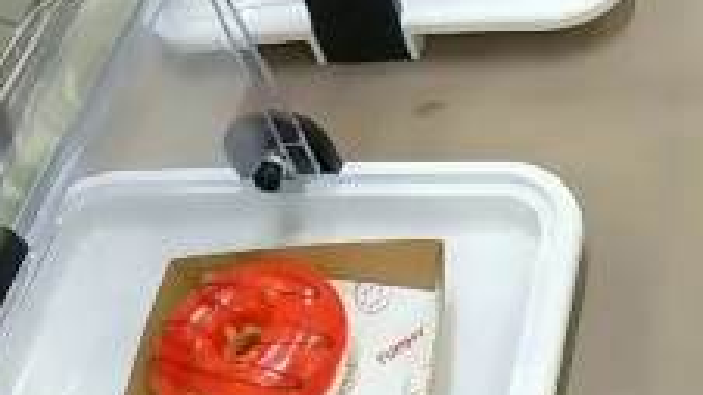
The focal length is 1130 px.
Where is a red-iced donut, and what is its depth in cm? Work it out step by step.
Position in the image: (256, 349)
Opposite edges: (157, 354), (346, 354)
Size in the image = 346 − 157 = 189 px
Real size ≈ 8.7 cm
Distance = focal length × real size ÷ size in the image = 1130 × 8.7 ÷ 189 = 52.0 cm
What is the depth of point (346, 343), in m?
0.508
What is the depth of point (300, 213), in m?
0.562
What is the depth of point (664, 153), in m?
0.553
